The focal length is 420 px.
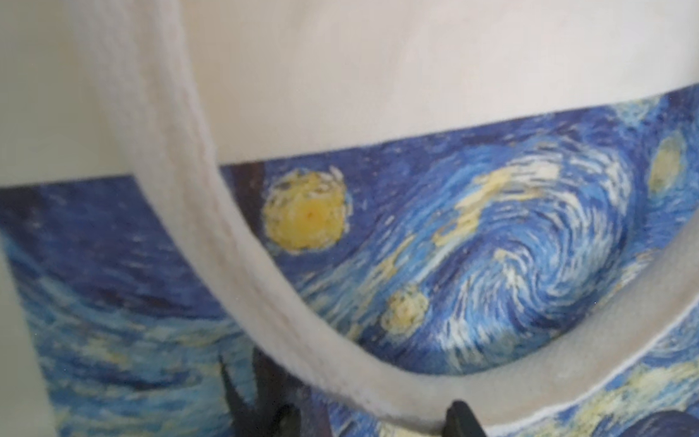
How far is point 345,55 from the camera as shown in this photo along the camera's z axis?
9.0 centimetres

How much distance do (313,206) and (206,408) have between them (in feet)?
0.188

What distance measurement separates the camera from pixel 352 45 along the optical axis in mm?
89

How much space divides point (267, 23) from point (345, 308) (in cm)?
6.6

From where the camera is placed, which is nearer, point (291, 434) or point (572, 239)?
point (291, 434)

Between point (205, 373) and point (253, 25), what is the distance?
8.1 centimetres

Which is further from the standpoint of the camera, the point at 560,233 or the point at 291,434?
the point at 560,233

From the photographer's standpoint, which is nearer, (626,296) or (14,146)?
(14,146)

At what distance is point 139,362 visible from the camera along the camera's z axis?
0.363 ft

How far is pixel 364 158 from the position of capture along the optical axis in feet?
0.325

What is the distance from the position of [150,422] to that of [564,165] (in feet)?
0.399

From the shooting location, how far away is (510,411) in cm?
11.4

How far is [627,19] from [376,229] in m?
0.079

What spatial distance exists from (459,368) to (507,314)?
0.062ft

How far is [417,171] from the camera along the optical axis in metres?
0.101

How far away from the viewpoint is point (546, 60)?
0.323ft

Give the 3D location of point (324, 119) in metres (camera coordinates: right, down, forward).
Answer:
(-0.005, -0.021, 0.095)

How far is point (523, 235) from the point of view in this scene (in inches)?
4.29

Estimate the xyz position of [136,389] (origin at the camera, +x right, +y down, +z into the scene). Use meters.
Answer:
(-0.052, 0.039, 0.112)

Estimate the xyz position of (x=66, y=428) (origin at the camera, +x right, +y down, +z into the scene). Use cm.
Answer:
(-6.8, 4.7, 11.0)

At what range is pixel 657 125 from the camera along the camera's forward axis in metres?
0.109
